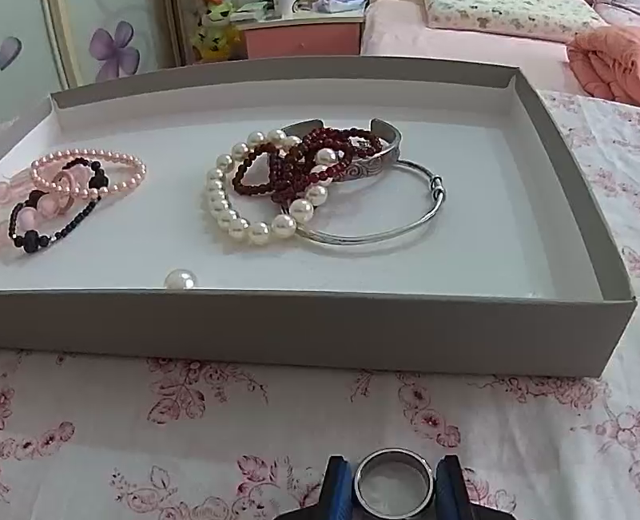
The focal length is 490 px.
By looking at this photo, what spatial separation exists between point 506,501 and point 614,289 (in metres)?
0.07

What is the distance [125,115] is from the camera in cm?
31.9

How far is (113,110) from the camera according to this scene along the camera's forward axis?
1.048 feet

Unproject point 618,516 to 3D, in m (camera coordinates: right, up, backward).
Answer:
(0.080, -0.067, -0.102)

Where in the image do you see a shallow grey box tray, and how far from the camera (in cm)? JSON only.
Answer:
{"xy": [252, 330], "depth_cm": 13.9}

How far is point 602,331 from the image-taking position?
121 mm

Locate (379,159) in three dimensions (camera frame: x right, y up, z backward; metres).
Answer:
(0.026, 0.046, -0.222)

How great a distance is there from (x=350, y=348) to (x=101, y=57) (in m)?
1.79

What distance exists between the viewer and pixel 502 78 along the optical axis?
27.3 centimetres

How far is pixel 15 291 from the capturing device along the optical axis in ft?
0.47

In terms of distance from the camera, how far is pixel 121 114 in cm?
31.9

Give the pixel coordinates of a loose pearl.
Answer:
(179, 280)

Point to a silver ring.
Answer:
(395,486)

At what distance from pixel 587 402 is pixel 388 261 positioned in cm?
8.9

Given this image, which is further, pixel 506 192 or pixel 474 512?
pixel 506 192

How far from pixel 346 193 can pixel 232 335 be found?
10.2cm

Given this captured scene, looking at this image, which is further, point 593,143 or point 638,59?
point 638,59

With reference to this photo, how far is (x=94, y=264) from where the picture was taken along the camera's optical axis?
204 millimetres

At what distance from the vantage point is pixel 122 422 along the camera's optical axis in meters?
0.14

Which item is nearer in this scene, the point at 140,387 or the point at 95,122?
the point at 140,387
